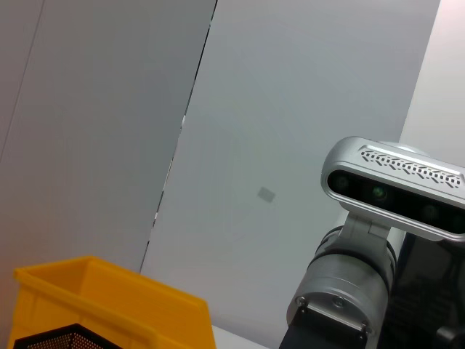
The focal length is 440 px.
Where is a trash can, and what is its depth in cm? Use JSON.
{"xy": [110, 291], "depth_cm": 59.7}
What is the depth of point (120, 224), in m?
0.761
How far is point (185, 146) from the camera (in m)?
0.869
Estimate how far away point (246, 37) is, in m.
0.853
